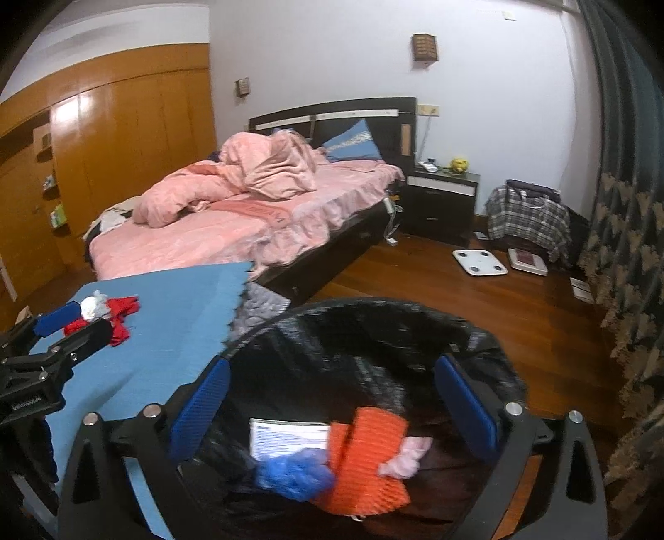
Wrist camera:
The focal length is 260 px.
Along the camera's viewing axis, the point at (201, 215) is 100.5cm out.
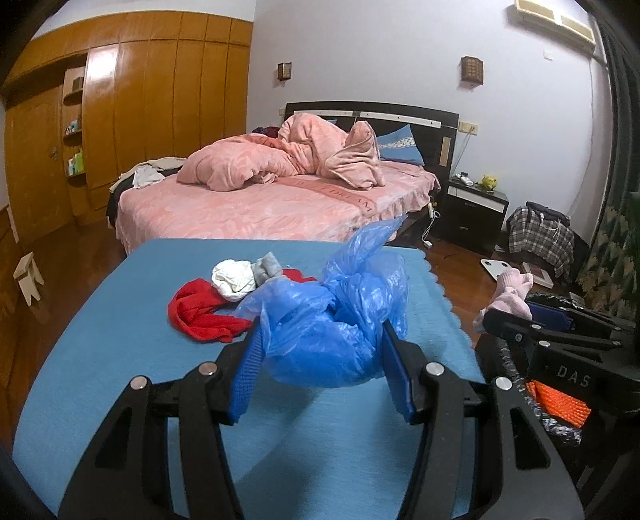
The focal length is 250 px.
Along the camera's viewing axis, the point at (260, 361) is 10.2cm out.
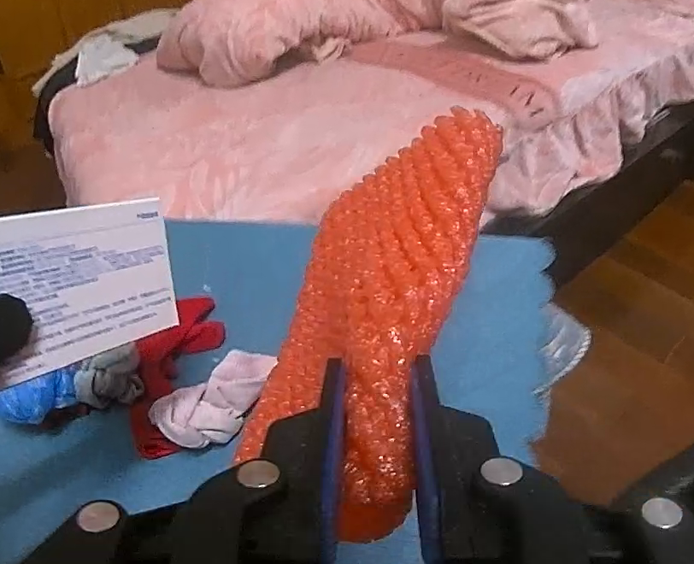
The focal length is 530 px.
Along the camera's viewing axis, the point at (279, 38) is 93.4cm out.
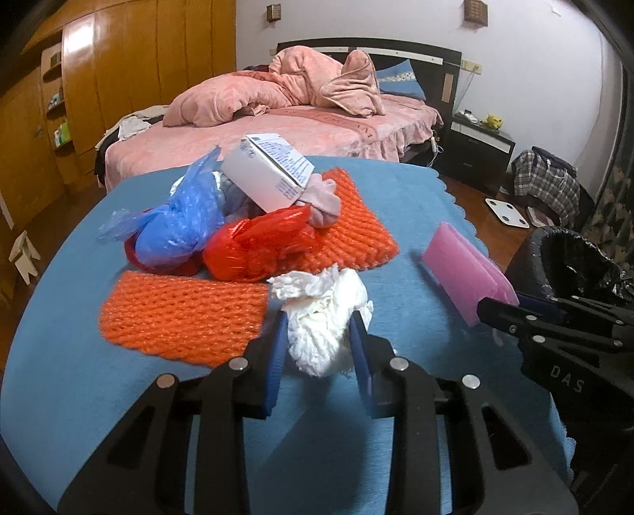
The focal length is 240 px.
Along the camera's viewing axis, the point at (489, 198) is 135.6cm out.
